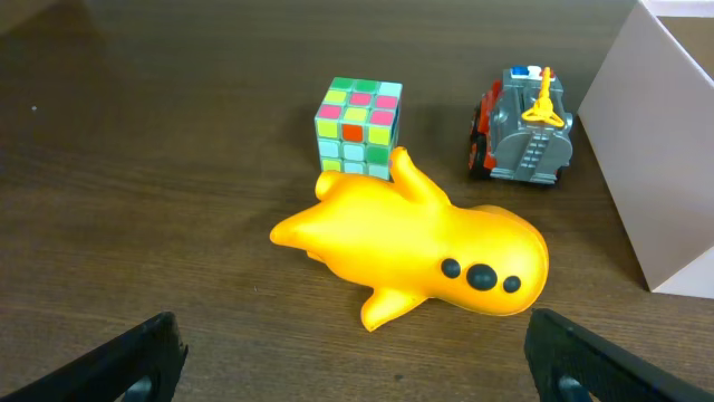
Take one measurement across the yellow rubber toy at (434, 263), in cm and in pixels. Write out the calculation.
Physical span ≈ 12.1 cm
Edge pixels: (330, 172), (492, 314)
Apparent span = √((492 - 330)² + (314 - 172)²) = 215 px
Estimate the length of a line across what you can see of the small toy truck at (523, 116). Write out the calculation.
Physical span ≈ 8.3 cm
Edge pixels: (518, 179), (527, 67)
Apparent span = √((527 - 518)² + (179 - 67)²) = 112 px
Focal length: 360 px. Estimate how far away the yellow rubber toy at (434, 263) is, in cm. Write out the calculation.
Depth = focal length × physical span / apparent span = 360 × 12.1 / 215 = 20.3 cm
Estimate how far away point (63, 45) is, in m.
0.457
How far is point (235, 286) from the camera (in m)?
0.234
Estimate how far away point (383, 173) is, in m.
0.281
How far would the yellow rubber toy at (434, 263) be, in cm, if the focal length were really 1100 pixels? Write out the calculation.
Depth = focal length × physical span / apparent span = 1100 × 12.1 / 215 = 61.9 cm
